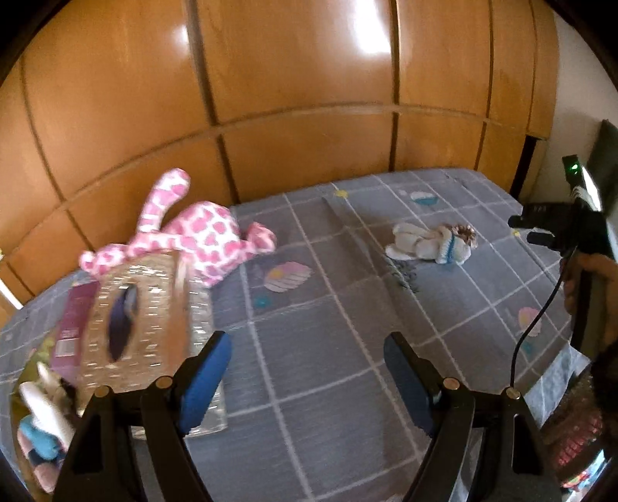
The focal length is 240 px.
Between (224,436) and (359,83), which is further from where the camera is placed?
(359,83)

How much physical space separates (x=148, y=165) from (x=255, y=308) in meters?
0.349

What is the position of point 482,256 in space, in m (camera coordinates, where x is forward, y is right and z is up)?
(0.312, 0.289, 0.021)

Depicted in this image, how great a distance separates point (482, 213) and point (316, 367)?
45.4 cm

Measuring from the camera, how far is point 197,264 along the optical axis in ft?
0.775

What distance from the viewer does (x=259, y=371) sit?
0.226 metres

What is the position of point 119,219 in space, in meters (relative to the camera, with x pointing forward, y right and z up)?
(0.388, -0.404, 0.106)

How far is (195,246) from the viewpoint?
0.750 feet

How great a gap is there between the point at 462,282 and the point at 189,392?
0.339m

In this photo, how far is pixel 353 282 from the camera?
11.82 inches

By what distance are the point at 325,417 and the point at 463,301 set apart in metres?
0.223

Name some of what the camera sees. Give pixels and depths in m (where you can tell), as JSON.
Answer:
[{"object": "wooden panelled wardrobe", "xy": [270, 97], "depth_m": 0.343}, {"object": "clear plastic bag", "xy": [135, 321]}, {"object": "grey checked bedspread", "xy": [328, 348], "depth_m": 0.241}, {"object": "beige satin scrunchie", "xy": [466, 234], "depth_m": 0.338}, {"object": "black cable", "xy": [530, 327]}]

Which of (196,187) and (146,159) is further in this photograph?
(196,187)

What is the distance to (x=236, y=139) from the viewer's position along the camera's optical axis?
382 mm

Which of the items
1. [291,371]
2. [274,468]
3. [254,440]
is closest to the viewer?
[274,468]

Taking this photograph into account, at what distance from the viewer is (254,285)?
1.011 ft

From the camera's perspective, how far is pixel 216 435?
0.177 m

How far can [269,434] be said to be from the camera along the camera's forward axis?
18.0cm
